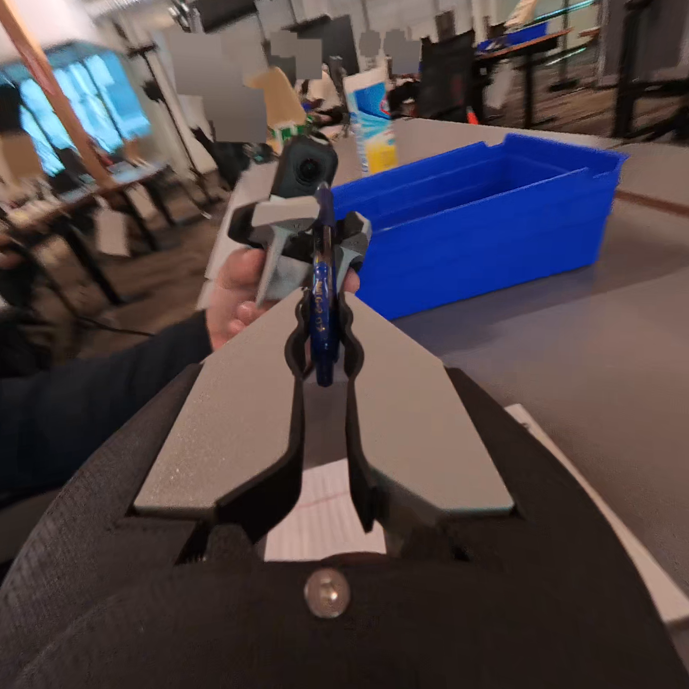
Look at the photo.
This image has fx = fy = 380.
[INFO] depth of the blue bin at (486,229) (centimeters): 35
[INFO] which farther the grey table at (634,367) vs pixel (172,407): grey table at (634,367)
[INFO] Distance (the wipes canister at (373,131), the grey table at (634,367)) (centimeters): 74
[INFO] closest to lens, the wipes canister at (373,131) or pixel (140,309): wipes canister at (373,131)
[INFO] sensor-to-pixel (429,376) distance (centimeters): 9
[INFO] pixel (660,294) distance from viewpoint (centimeters): 33
